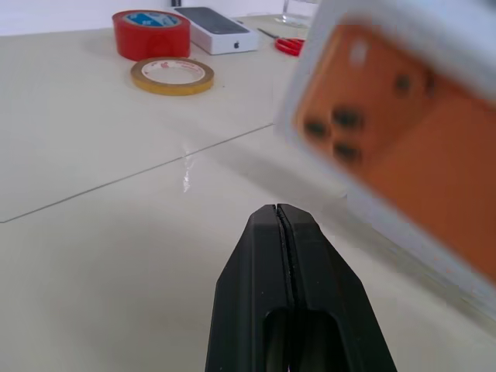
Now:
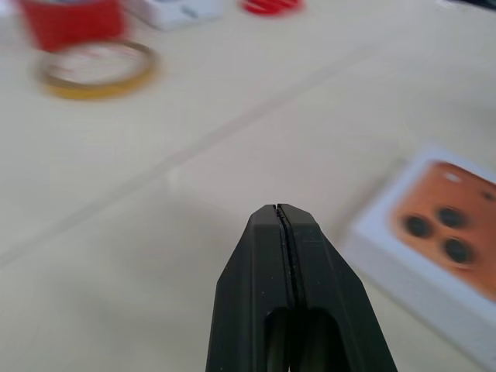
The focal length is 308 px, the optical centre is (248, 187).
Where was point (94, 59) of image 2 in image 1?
[166, 69]
